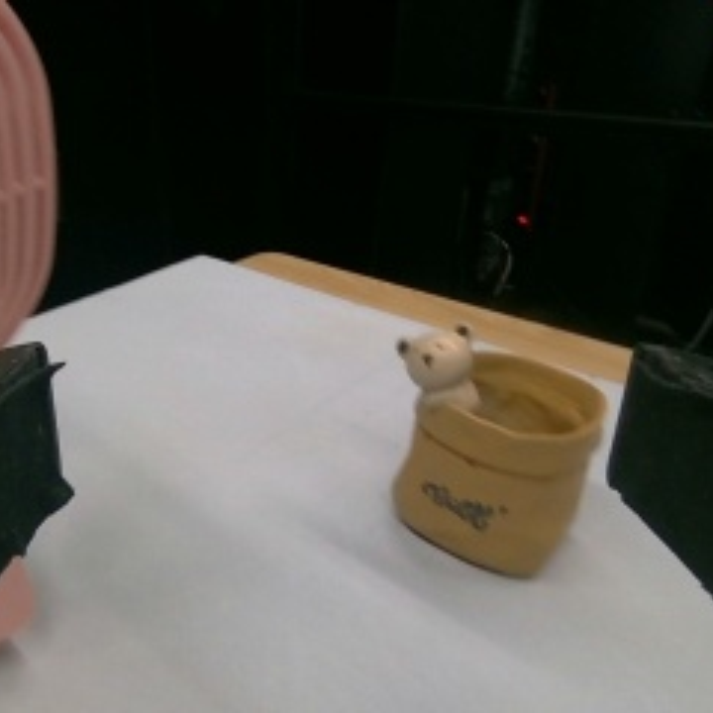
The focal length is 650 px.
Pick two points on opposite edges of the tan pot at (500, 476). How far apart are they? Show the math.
Physical size ≈ 9.6 cm
Edges: (439, 545), (515, 354)
Size in the image = √((515 − 439)² + (545 − 354)²) = 206 px
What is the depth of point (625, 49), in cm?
155.0
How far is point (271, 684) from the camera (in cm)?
24.2
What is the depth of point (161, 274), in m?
0.620
